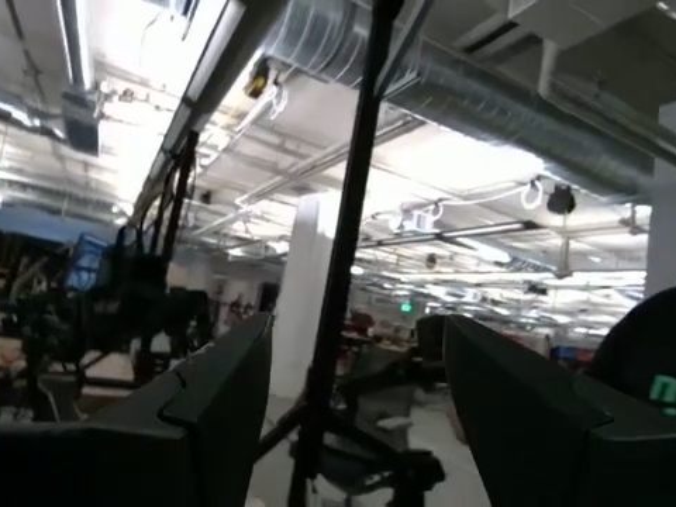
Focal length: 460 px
> What's the camera depth reading for the spot at (559,421)?
Roughly 0.06 metres
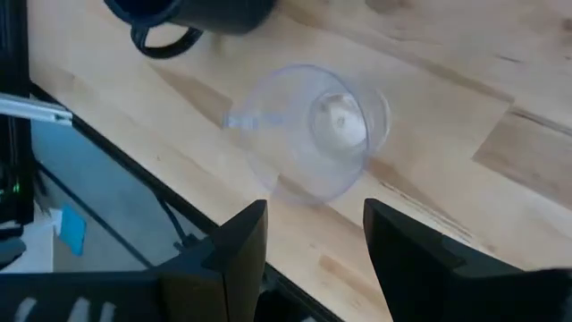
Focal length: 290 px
> What's the camera depth reading for the spot at (465,164)?
Roughly 0.19 metres
